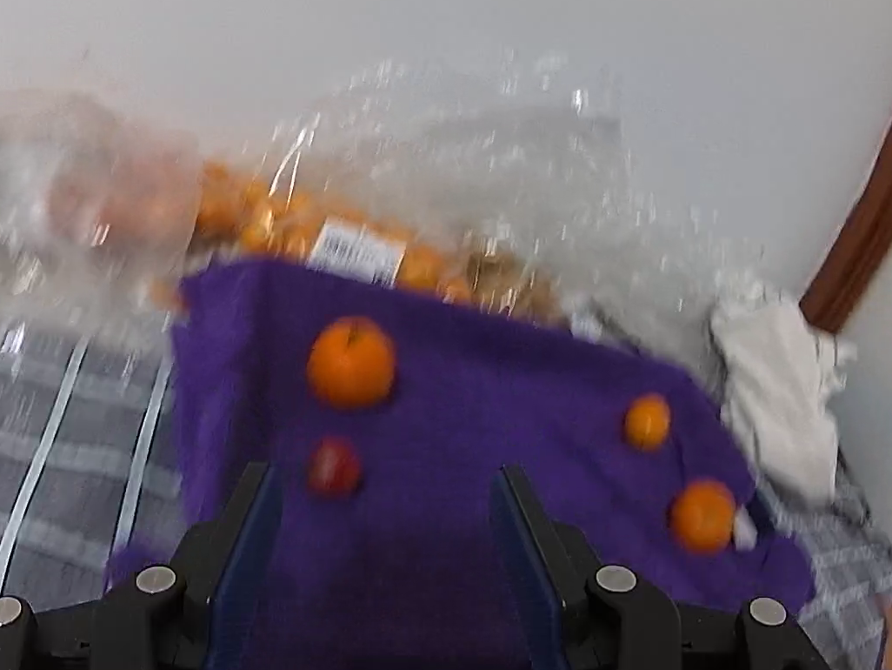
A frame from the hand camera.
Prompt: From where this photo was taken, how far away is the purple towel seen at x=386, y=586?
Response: 19.3 cm.

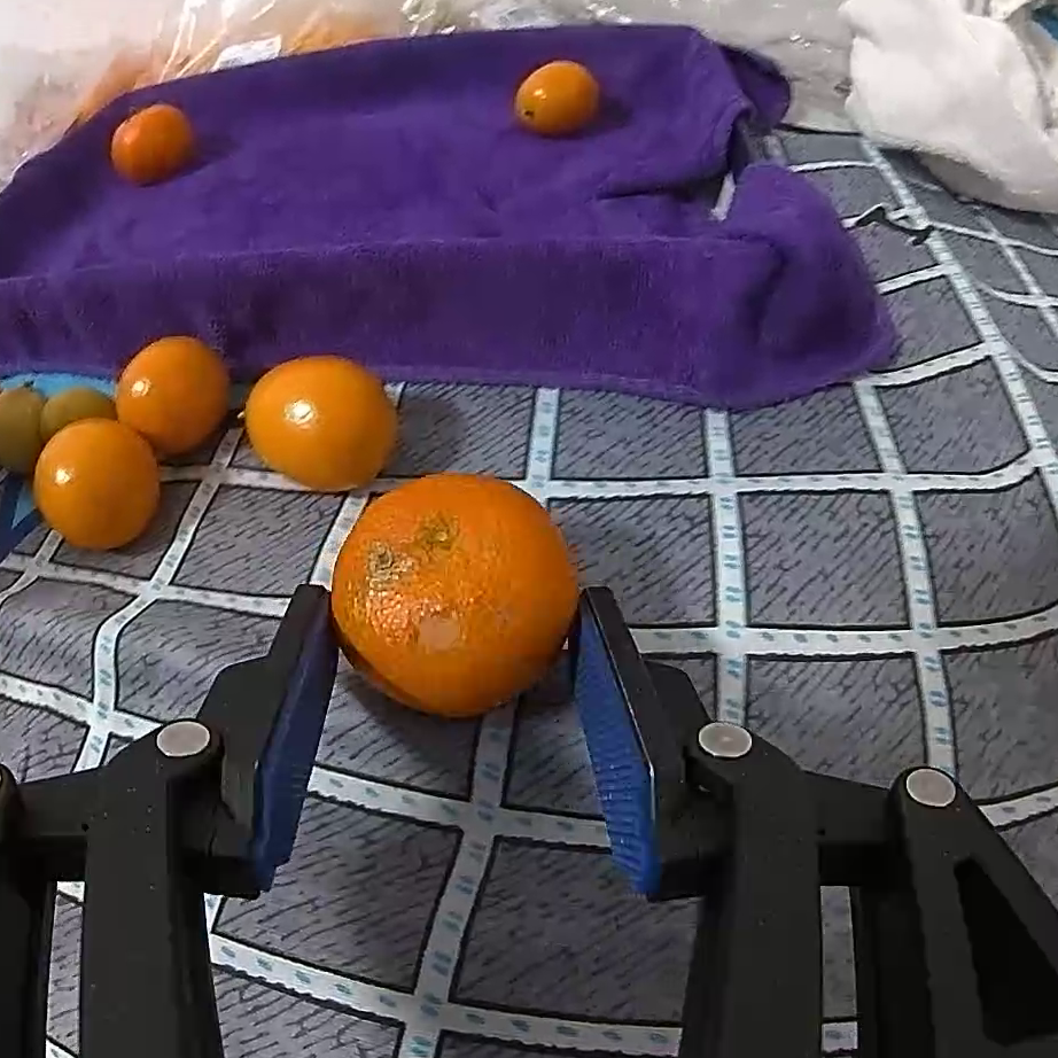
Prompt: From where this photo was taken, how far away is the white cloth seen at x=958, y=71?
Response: 18.9 cm.

